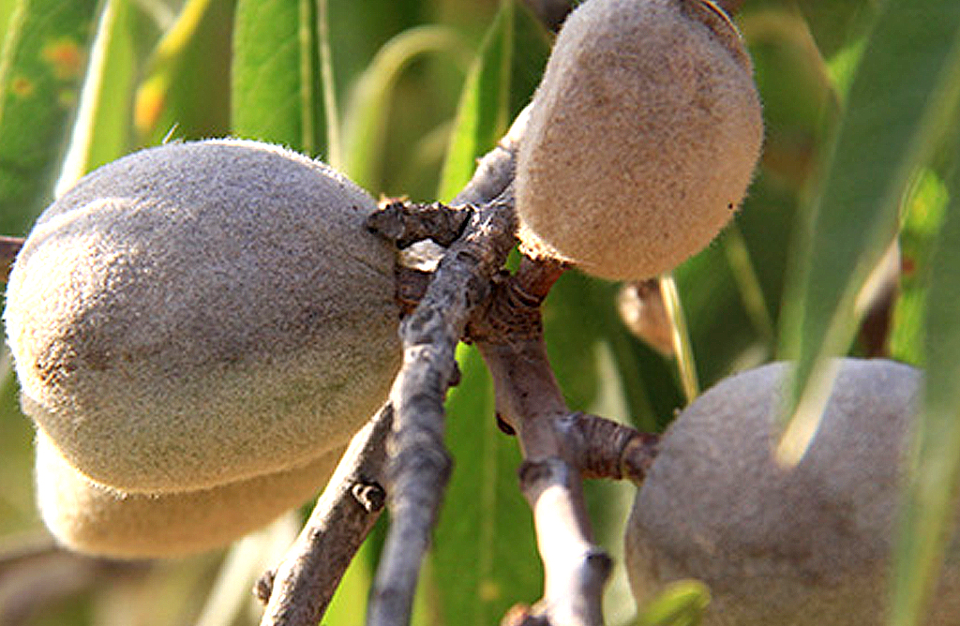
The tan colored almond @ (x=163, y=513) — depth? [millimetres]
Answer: Around 206 millimetres.
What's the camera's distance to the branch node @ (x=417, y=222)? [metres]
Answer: 0.188 metres.
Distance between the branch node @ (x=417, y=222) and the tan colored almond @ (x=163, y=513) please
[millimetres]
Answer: About 40 millimetres apart.
